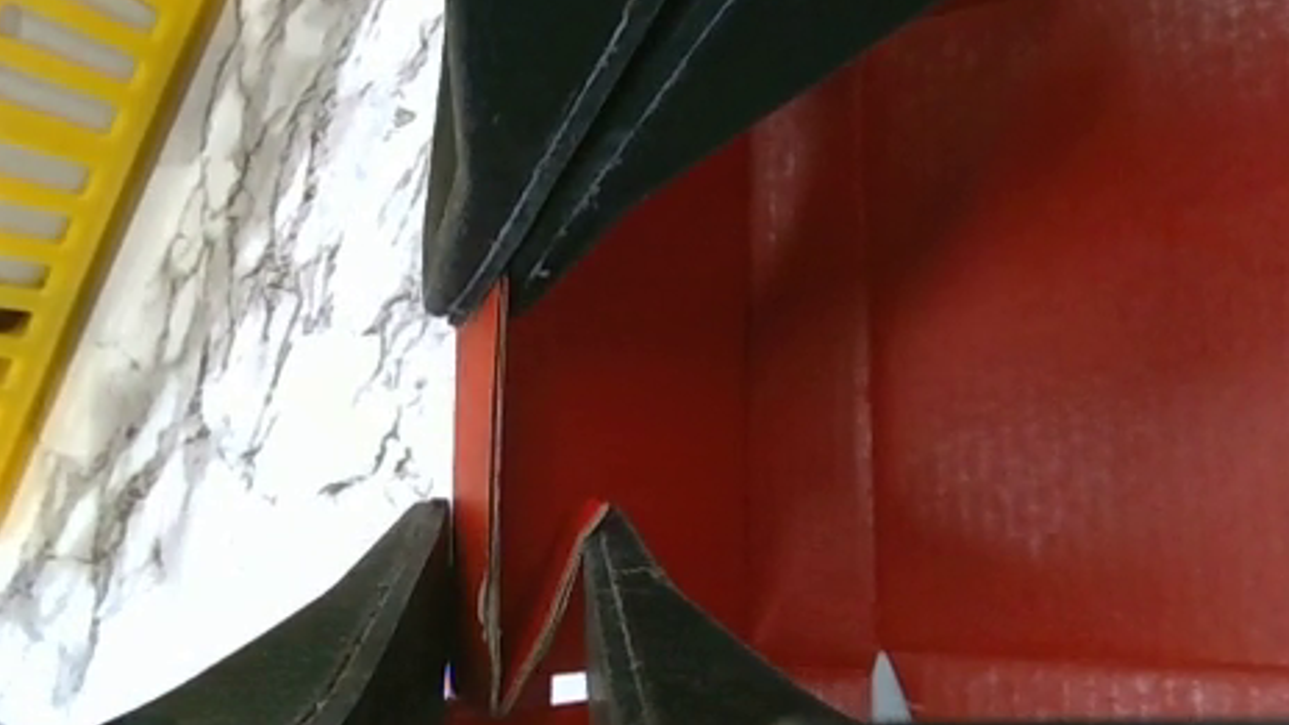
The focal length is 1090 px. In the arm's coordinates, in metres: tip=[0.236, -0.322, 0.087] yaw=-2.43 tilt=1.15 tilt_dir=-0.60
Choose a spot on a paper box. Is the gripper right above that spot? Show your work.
Paper box: pixel (1112, 323)
Going straight down, the gripper lands at: (516, 528)
Gap right in the picture ≈ 0.073 m
Gap up in the picture ≈ 0.034 m
Picture right, in the arm's axes = (cos(yaw), sin(yaw)) = (cos(-2.43), sin(-2.43)) = (-0.757, -0.653)
Picture up, in the arm's axes = (-sin(yaw), cos(yaw)) = (0.653, -0.757)
Move = gap right * picture right + gap up * picture up = 0.073 * (-0.757, -0.653) + 0.034 * (0.653, -0.757) = (-0.033, -0.073) m
Target = tip + move = (0.236, -0.322) + (-0.033, -0.073) = (0.203, -0.395) m
Distance to move = sqrt((-0.033)^2 + (-0.073)^2) = 0.080 m
Lined up (within 0.02 m)? 0.080 >= 0.02, so no
